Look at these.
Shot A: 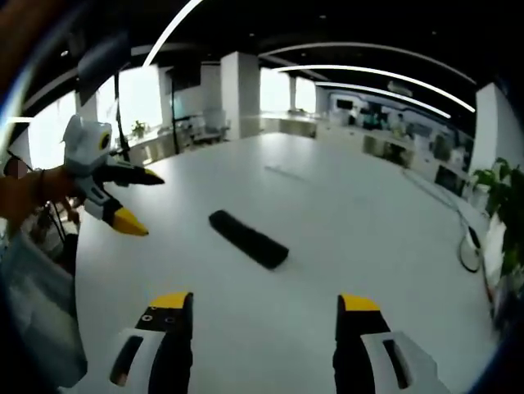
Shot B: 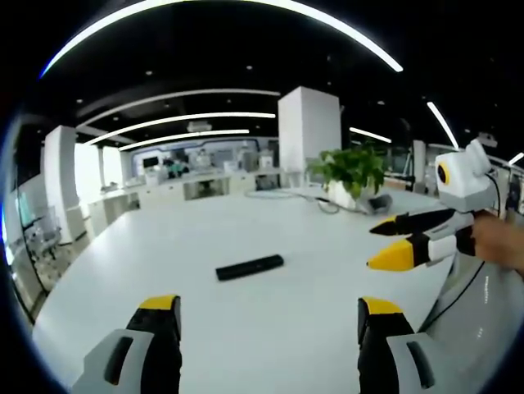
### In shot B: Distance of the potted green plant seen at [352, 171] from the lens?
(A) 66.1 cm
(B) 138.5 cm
(A) 66.1 cm

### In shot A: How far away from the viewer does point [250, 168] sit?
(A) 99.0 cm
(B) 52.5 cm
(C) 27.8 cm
(B) 52.5 cm

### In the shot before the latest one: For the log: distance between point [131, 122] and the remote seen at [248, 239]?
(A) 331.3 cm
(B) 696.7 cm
(A) 331.3 cm

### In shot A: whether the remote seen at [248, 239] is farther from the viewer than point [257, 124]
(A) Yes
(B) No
(B) No

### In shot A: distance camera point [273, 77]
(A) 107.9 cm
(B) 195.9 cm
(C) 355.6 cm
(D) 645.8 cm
(C) 355.6 cm

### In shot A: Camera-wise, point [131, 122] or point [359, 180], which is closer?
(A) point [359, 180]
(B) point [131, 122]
(A) point [359, 180]

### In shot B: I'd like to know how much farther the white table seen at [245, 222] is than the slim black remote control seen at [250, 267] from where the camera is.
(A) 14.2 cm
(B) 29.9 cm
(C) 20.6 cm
(B) 29.9 cm

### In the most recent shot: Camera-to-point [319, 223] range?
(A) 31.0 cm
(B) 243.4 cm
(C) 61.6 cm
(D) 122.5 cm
(C) 61.6 cm

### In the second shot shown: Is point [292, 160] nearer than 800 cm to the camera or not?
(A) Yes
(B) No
(A) Yes

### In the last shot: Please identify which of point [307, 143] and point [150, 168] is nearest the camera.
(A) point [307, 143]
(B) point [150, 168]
(A) point [307, 143]

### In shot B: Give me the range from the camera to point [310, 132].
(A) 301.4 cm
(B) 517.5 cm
(A) 301.4 cm

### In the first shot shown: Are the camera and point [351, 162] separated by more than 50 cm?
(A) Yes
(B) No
(A) Yes

